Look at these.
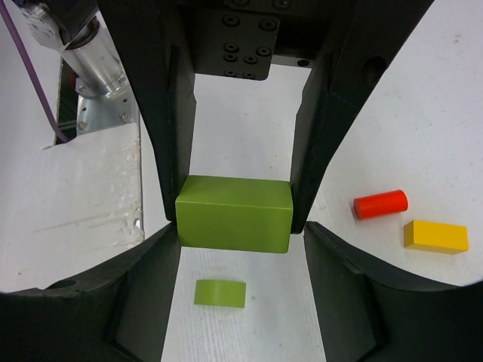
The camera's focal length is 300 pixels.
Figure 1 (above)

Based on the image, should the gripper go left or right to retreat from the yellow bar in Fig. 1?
left

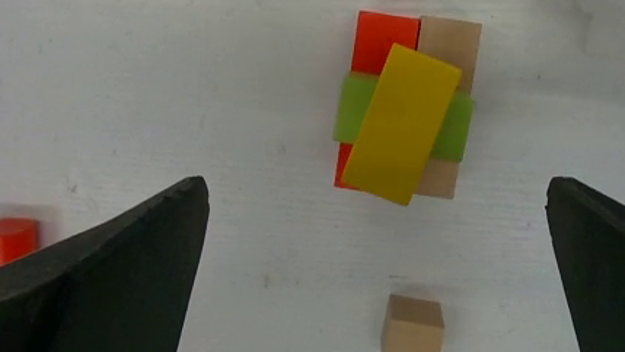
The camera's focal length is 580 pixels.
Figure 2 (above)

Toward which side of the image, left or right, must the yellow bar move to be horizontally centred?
left

